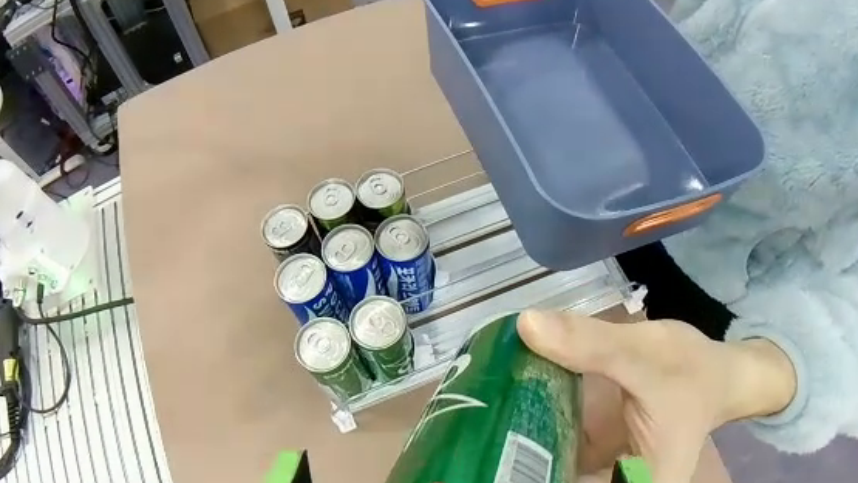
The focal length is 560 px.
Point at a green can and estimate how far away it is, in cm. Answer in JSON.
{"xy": [322, 349], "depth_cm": 48.7}
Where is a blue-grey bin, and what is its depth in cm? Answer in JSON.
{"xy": [608, 135], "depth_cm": 45.6}
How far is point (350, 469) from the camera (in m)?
0.581
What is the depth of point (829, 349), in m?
0.269
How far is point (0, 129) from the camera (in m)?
1.786
